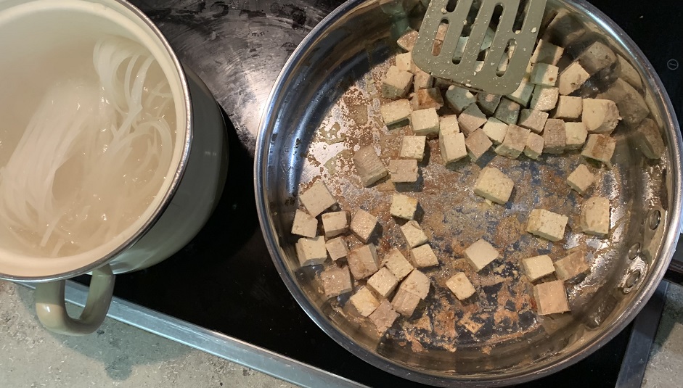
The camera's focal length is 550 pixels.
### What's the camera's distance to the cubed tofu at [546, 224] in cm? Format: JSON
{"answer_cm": 36.1}

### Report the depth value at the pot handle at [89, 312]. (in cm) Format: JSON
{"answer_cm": 29.0}

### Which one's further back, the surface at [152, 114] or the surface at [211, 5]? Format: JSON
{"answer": "surface at [211, 5]"}

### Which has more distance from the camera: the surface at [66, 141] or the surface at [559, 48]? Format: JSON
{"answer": "surface at [559, 48]"}

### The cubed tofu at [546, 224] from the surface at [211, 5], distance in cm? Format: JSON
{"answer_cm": 27.1}

